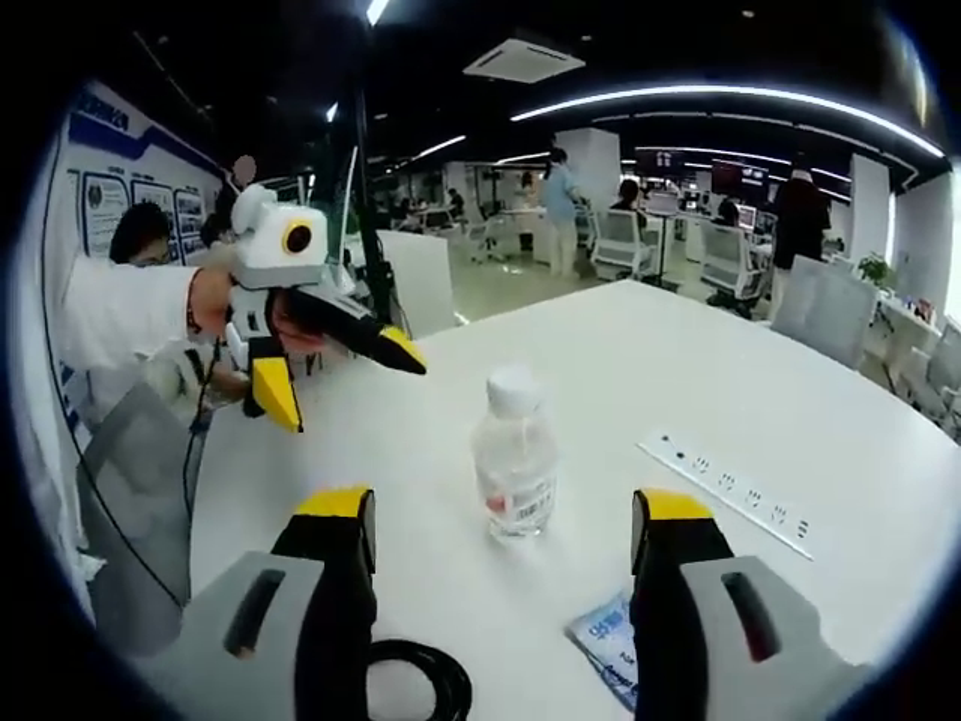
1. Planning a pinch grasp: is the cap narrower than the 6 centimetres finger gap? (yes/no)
Yes
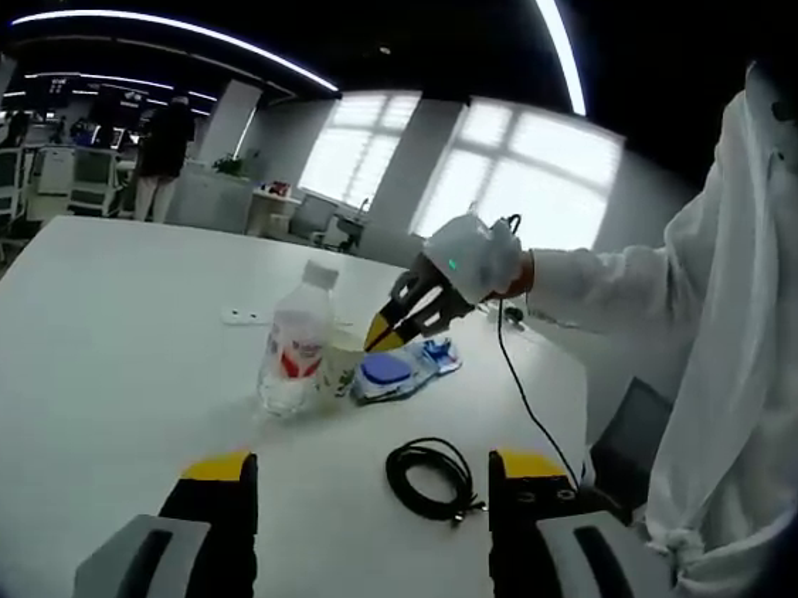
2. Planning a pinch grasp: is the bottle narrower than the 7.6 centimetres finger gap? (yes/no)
Yes
